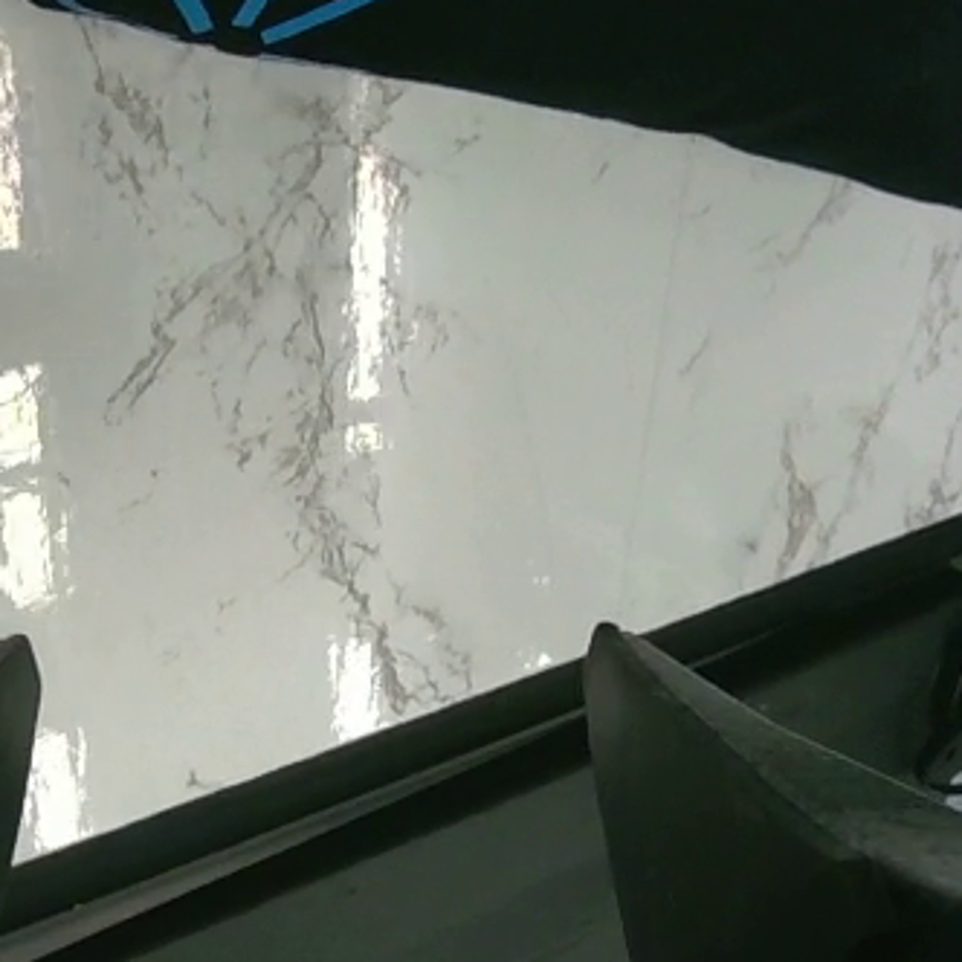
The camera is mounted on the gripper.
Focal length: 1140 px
Q: Still short of the black t-shirt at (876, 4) after the jaws advance 32 centimetres straight ahead? Answer yes or no.
A: no
Q: How far to the side of the end effector does the black t-shirt lie? Round it.
A: 13 centimetres right, approximately.
